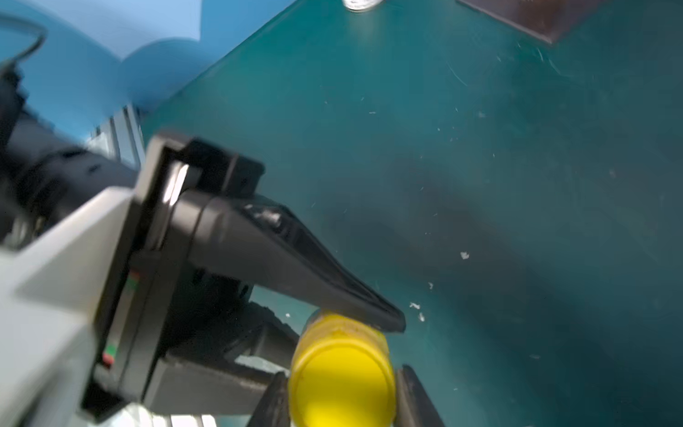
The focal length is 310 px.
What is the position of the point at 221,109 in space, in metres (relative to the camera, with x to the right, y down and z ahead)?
(-0.185, -0.149, 0.471)

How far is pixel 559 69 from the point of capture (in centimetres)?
32.4

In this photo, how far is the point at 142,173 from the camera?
0.324 ft

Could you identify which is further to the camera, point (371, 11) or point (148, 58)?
point (148, 58)

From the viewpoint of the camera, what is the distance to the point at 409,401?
79 millimetres

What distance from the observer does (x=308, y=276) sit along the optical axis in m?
0.106

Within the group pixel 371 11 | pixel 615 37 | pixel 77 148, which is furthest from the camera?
pixel 371 11

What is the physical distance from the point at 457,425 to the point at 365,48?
41.4cm

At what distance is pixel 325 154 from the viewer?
1.211 ft

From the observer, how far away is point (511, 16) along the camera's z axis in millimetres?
368

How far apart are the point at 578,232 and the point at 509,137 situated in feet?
0.342

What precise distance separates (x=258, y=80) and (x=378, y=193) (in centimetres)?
28.2

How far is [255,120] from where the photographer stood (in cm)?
43.4

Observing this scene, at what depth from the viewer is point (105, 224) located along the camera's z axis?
9.1cm

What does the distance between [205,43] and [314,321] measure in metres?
0.558

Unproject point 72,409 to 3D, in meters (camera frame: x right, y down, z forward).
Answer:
(-0.066, 0.045, 0.074)

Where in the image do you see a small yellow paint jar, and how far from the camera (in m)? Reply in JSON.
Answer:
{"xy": [336, 336], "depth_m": 0.091}

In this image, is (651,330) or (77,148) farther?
(651,330)
